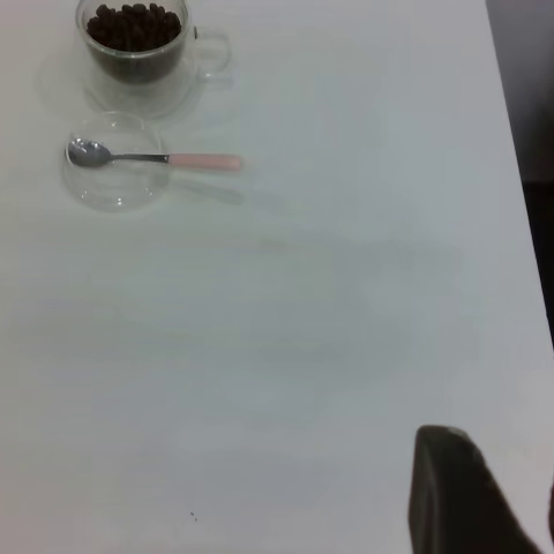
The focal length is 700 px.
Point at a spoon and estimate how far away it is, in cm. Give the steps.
Location: (84, 152)
Opposite edges: (68, 151), (238, 169)
Size in the image = √((238 - 68)² + (169 - 151)²) = 171 px
True size ≈ 13.4 cm
Depth = focal length × true size / size in the image = 700 × 13.4 / 171 = 54.9 cm
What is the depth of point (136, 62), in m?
0.533
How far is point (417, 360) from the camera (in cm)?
49.2
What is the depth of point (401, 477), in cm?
45.5
